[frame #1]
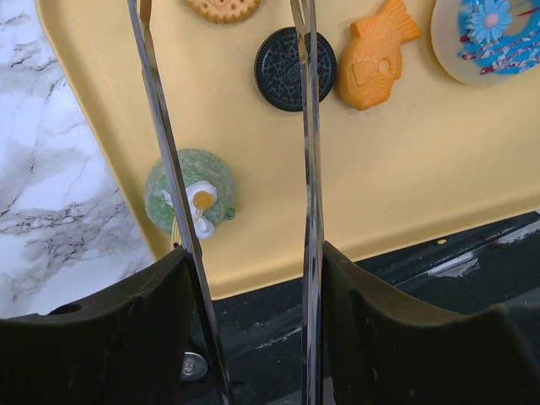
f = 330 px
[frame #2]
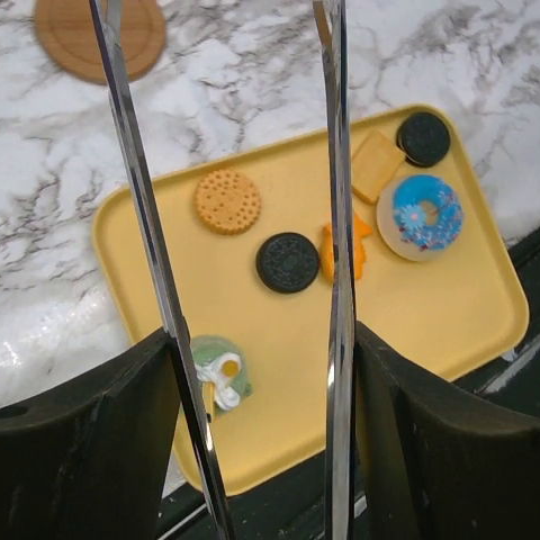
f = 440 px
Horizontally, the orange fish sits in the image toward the right.
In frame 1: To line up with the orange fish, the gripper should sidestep right.
